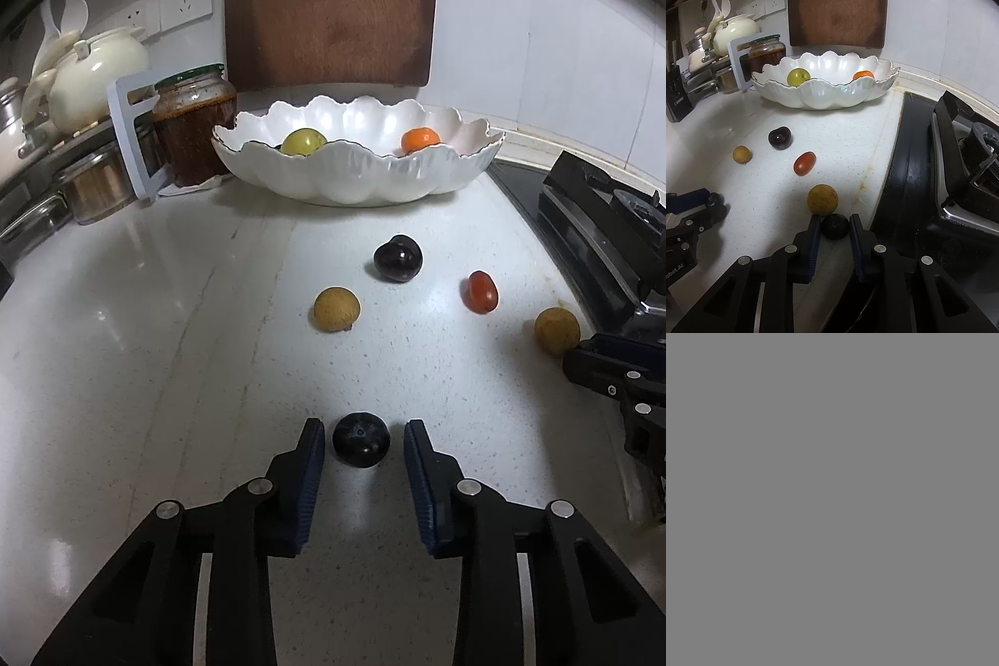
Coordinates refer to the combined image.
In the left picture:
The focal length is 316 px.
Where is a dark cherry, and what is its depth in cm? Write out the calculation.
Pixel: (398, 259)
Edge pixels: (386, 242), (412, 278)
Apparent size = √((412 - 386)² + (278 - 242)²) = 44 px
Physical size ≈ 2.6 cm
Distance = focal length · physical size / apparent size = 316 · 2.6 / 44 = 18.7 cm
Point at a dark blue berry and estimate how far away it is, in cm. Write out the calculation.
Pixel: (361, 447)
Edge pixels: (332, 440), (390, 440)
Apparent size = 390 - 332 = 58 px
Physical size ≈ 2.3 cm
Distance = focal length · physical size / apparent size = 316 · 2.3 / 58 = 12.5 cm
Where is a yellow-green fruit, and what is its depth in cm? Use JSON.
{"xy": [304, 142], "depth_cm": 24.3}
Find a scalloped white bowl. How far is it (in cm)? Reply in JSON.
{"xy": [367, 174], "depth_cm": 18.6}
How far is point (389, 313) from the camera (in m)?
0.172
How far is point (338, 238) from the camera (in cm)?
21.8
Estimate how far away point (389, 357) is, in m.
0.154
